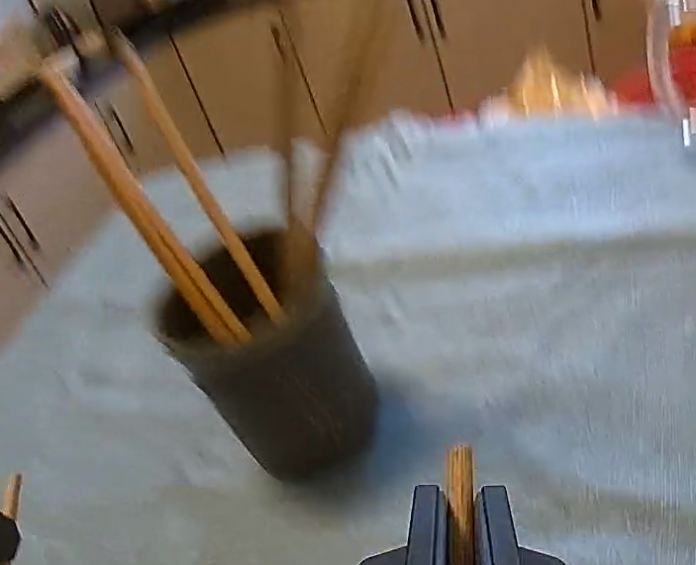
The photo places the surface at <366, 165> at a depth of 52 cm.
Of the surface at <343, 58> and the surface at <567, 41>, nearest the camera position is the surface at <567, 41>.
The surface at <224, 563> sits 26 cm from the camera.
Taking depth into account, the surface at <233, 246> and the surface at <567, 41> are 125 cm apart.
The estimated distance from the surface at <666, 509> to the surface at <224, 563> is 20 cm.
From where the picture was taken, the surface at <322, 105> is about 160 cm away.
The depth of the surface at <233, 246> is 28 cm.
